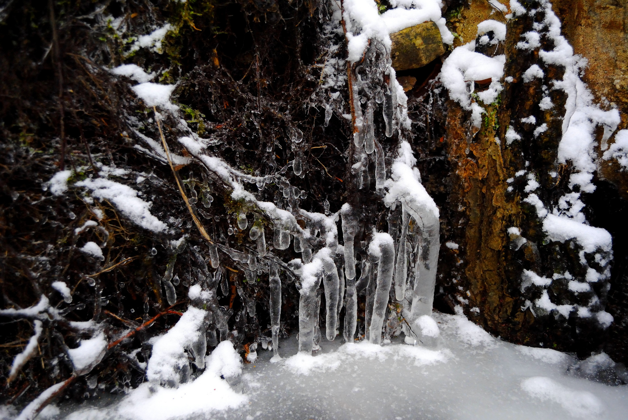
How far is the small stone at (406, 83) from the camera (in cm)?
79.0
